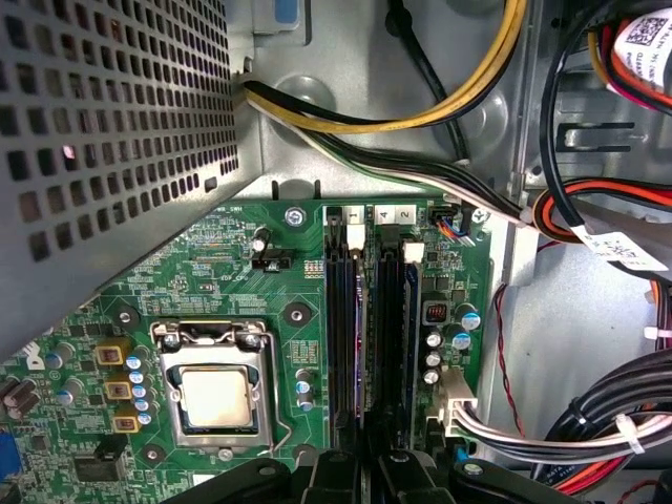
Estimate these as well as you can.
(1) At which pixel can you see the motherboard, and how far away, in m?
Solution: (211, 273), 0.175 m
